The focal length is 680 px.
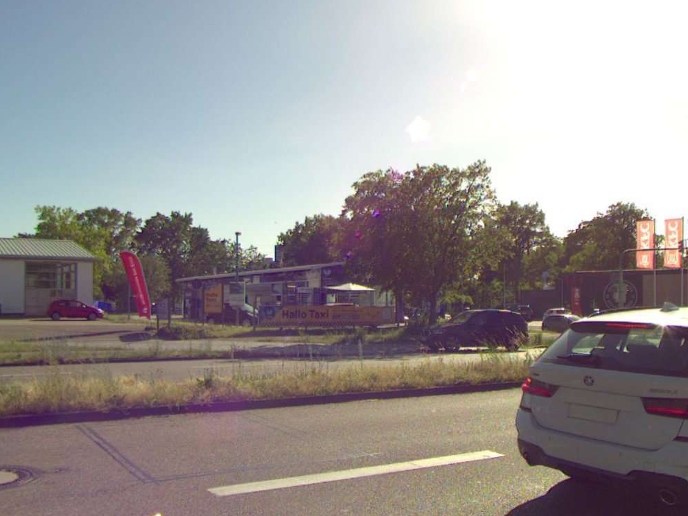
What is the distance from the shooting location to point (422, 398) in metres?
9.90

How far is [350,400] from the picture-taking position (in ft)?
31.4

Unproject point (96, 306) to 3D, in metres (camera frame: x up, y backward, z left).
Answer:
(-3.43, -49.39, 18.23)

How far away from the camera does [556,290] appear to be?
80.3 m

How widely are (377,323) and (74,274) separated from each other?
29.0 metres

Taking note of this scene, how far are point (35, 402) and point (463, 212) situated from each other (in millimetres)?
27036

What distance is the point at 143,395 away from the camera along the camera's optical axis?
28.5ft

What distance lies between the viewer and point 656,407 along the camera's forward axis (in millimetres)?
4312

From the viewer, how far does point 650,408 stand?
14.5ft

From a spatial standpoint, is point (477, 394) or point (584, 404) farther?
point (477, 394)

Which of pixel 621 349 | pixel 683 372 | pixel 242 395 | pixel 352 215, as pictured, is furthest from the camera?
pixel 352 215

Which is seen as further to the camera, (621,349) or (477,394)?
(477,394)

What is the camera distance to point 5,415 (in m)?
7.57

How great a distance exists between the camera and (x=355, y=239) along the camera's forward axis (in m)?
33.9

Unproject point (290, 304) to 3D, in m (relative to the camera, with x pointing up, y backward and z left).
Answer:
(-2.34, -35.40, 2.81)

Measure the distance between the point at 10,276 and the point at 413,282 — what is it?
34899 millimetres

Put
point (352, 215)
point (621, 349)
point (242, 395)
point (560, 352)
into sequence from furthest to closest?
point (352, 215), point (242, 395), point (560, 352), point (621, 349)

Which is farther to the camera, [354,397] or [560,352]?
[354,397]

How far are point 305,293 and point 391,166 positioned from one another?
1260 centimetres

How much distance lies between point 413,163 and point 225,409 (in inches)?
1044

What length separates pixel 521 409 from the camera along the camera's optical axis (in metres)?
5.21

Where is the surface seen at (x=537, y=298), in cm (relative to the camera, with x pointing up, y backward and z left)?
(-461, -8074, -2255)

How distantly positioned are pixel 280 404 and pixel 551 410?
4.94 meters
